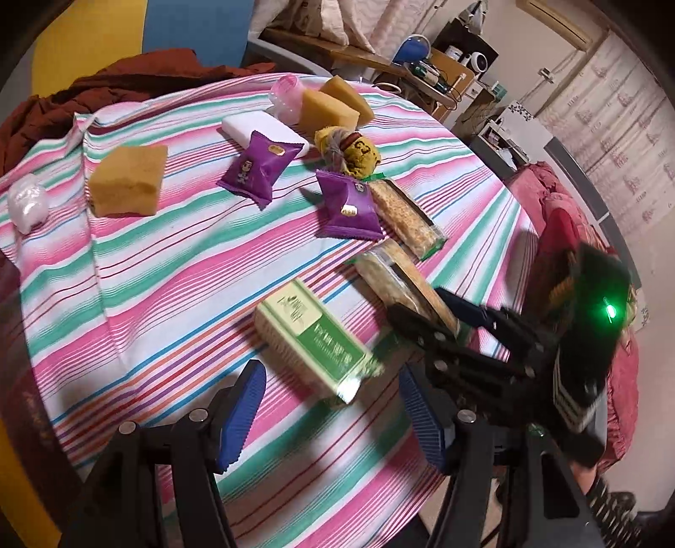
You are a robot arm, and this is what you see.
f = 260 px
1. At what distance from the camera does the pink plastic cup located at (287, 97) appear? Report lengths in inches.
9.4
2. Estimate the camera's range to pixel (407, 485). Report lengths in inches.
5.3
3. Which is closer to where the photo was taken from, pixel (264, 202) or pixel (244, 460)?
pixel (244, 460)
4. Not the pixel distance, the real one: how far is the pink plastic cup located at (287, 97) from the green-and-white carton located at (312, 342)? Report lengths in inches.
11.1
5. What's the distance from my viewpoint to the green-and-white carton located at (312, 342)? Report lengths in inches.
5.1
